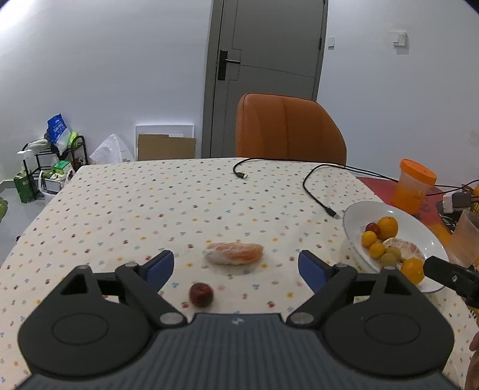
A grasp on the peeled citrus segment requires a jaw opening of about 2.8 cm.
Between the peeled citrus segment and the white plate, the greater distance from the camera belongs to the white plate.
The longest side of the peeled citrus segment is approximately 7.3 cm.
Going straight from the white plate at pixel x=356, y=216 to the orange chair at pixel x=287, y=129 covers 48.7 cm.
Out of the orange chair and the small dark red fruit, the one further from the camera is the orange chair.
